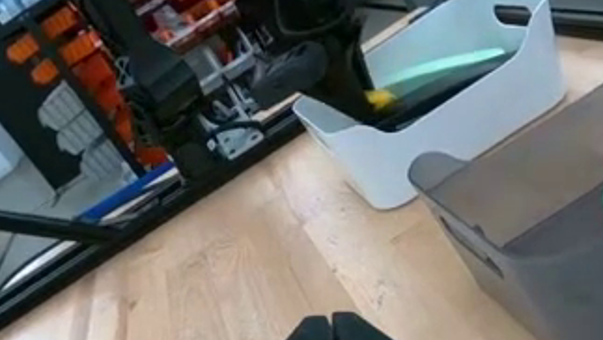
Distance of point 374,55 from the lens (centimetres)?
57.3
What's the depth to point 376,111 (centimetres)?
52.1
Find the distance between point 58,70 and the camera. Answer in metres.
2.486
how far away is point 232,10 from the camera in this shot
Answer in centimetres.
224.1
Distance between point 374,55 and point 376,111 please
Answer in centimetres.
7.6
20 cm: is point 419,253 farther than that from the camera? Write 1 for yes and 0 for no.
1
